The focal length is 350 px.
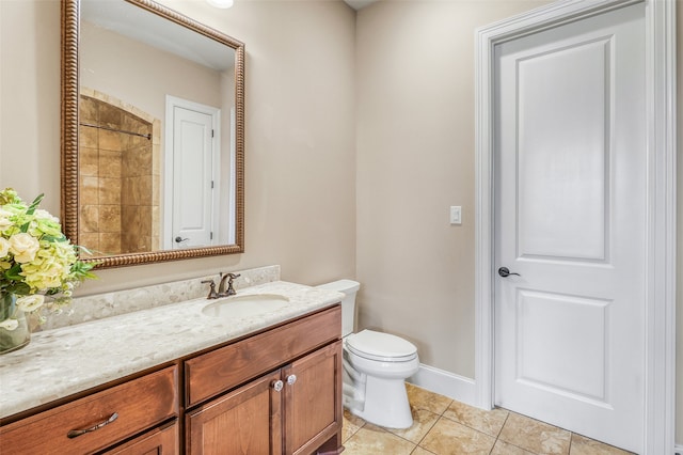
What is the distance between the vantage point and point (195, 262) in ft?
5.41

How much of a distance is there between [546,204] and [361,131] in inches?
52.4

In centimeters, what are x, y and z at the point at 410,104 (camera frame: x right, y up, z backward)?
(46, 83, -233)

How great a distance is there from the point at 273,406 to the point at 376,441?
806 mm

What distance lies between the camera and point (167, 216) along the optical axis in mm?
1534

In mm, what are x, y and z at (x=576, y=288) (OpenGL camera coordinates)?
(1259, -328, -1858)

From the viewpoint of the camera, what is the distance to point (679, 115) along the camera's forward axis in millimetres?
1555

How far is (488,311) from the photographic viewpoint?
81.1 inches

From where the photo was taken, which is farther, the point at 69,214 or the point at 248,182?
the point at 248,182

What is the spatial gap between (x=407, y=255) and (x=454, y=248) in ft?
1.11

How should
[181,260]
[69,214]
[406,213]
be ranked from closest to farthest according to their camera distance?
[69,214], [181,260], [406,213]

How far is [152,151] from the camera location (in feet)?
4.82

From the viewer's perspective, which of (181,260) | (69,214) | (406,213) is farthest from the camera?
(406,213)

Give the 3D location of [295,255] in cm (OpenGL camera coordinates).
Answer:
(-29, -17, -214)

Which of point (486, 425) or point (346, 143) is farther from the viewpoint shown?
point (346, 143)

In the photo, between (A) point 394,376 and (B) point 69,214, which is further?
(A) point 394,376

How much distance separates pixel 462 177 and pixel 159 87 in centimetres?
168

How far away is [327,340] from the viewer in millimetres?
1562

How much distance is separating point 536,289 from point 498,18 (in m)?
1.57

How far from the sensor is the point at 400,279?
2.44 metres

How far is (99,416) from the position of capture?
0.87 m

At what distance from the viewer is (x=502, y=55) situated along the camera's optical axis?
2053mm

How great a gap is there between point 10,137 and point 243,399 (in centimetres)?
116
